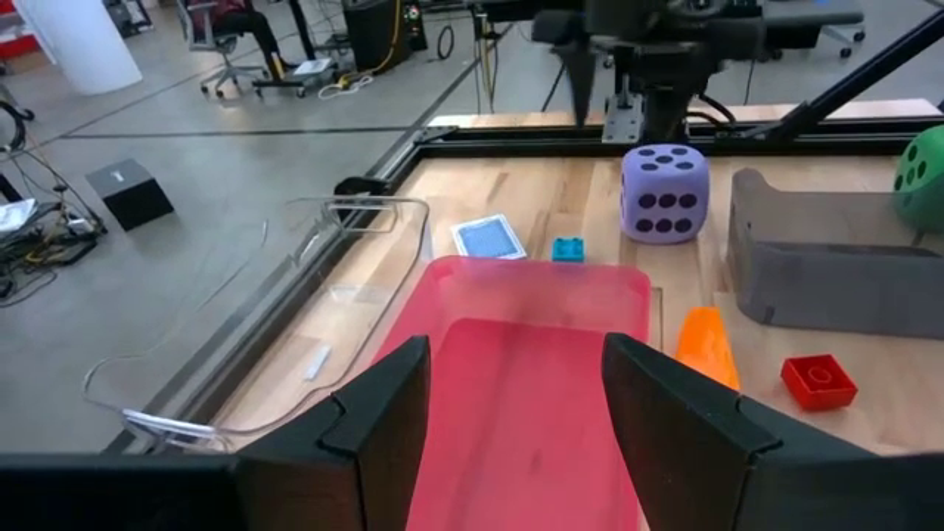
If the grey tray seen at 837,270 were slid straight up to the top edge of the photo, would it still be in the right half?
Answer:
yes
Of the right or left border of the picture, which does the purple die seen at 664,198 sit nearer to?
Answer:
right
